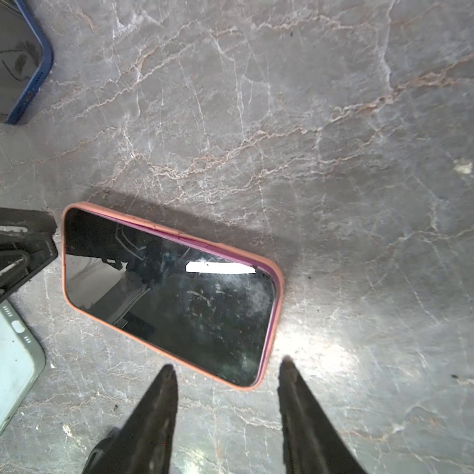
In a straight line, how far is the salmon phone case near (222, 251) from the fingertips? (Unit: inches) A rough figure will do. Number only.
3
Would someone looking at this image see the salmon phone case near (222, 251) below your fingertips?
no
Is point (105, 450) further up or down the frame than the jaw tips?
down
